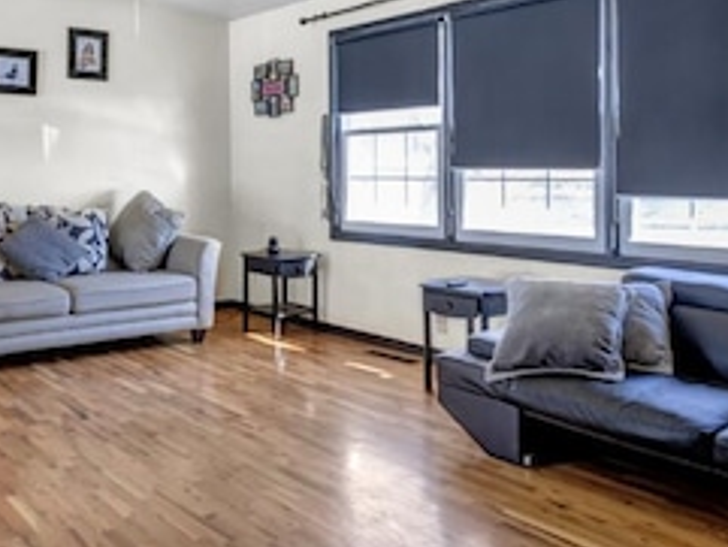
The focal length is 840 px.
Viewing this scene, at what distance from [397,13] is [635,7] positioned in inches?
59.9

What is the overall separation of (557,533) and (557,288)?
1054mm

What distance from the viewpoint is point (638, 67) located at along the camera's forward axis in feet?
14.1

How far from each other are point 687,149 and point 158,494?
9.10ft

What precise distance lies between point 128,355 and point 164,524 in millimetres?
2531

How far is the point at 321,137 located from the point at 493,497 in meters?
3.34

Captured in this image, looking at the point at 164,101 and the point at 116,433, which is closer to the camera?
the point at 116,433

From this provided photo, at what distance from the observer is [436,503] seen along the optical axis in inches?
120

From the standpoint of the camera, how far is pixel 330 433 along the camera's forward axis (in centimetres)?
373

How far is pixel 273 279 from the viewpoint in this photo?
5.86m

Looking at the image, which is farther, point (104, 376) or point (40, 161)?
point (40, 161)

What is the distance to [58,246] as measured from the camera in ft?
16.4

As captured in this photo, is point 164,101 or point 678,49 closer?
point 678,49

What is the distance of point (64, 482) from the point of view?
2963 mm

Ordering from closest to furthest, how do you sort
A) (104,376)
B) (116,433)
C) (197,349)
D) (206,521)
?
(206,521) → (116,433) → (104,376) → (197,349)

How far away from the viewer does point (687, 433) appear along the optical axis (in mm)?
3048

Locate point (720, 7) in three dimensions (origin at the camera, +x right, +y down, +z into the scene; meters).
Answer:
(1.45, -1.14, 4.01)

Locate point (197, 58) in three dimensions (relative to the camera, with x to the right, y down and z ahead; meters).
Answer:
(-1.30, -1.68, 6.41)

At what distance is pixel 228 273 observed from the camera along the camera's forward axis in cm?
675

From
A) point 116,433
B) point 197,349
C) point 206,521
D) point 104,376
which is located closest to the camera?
point 206,521

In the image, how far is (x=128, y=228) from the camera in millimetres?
5569

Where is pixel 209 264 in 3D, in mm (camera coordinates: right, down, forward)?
(-1031, -59, 5518)

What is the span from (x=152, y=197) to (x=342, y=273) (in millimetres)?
1437
